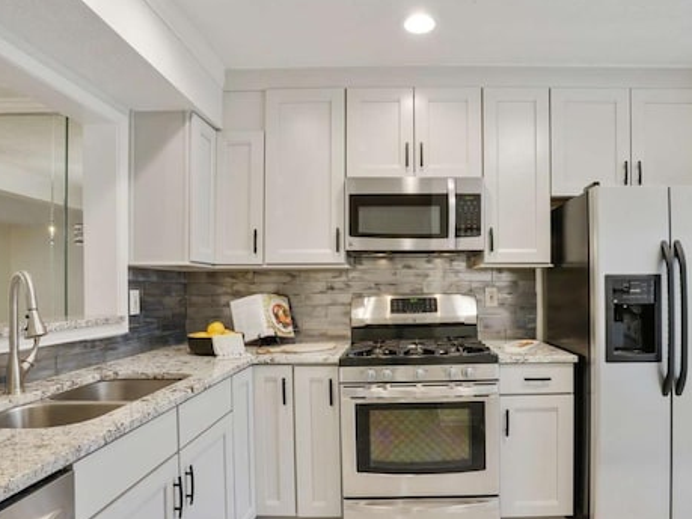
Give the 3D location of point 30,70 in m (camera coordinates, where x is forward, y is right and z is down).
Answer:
(1.79, -1.13, -0.68)

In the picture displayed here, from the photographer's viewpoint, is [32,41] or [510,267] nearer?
[32,41]

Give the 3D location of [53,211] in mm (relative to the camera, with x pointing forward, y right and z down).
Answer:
(2943, -1754, -280)

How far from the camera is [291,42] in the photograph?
229cm

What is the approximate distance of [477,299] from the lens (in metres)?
2.70

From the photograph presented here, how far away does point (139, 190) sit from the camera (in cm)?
241

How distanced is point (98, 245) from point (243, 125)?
965mm

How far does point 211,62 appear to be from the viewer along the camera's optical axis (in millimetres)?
2422

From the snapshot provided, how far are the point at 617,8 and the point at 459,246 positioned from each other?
1.26 meters

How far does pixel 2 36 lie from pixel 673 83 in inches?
119

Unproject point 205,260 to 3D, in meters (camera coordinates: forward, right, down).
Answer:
(2.47, -0.73, 0.01)

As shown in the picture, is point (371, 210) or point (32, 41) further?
point (371, 210)

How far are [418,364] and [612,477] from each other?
3.35ft

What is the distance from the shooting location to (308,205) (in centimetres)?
253

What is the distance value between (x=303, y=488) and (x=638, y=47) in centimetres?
277

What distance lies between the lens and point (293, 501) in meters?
2.20

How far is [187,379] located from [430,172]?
1.57 m

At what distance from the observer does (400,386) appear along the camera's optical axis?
2.07m

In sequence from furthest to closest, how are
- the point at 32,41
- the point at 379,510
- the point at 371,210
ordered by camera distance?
1. the point at 371,210
2. the point at 379,510
3. the point at 32,41

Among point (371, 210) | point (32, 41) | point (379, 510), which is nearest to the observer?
point (32, 41)

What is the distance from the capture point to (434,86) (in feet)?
8.08

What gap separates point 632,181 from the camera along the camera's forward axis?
2.32 metres

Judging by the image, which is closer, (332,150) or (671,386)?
(671,386)
